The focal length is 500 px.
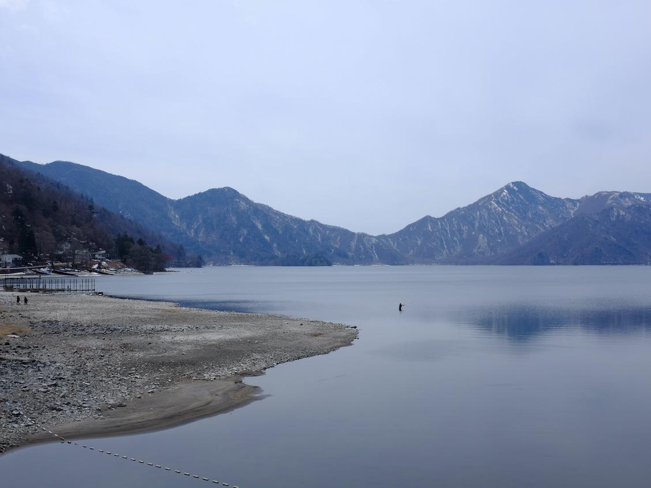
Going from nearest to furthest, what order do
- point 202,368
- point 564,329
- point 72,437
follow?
1. point 72,437
2. point 202,368
3. point 564,329

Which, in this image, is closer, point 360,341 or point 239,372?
point 239,372

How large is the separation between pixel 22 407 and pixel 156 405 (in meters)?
5.00

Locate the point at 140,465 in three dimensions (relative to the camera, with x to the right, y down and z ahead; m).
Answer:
(-6.08, 7.29, 16.50)

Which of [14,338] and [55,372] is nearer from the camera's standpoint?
[55,372]

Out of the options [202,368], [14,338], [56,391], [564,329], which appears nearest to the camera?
[56,391]

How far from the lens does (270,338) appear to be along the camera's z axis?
41.5 metres

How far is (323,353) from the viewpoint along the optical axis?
3724cm

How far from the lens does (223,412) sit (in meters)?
21.7

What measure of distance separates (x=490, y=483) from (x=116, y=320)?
4280 centimetres

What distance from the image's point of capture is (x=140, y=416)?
20122mm

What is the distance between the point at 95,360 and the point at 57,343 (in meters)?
7.21

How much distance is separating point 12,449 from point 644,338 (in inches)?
1971

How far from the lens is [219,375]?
27583 millimetres

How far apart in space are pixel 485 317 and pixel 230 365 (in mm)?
43821

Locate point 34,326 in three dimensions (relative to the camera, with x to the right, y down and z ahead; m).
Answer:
(-24.52, 6.98, 42.26)

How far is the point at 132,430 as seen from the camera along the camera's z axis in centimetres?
1886

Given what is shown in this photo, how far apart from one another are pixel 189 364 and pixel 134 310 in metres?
35.0

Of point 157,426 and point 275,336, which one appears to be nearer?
point 157,426

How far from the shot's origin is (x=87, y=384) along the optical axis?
2317 centimetres

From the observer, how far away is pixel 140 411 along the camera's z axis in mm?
20761

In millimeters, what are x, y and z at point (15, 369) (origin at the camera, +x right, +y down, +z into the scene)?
(-14918, 6036, 24130)

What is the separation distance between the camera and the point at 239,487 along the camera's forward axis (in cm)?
1523
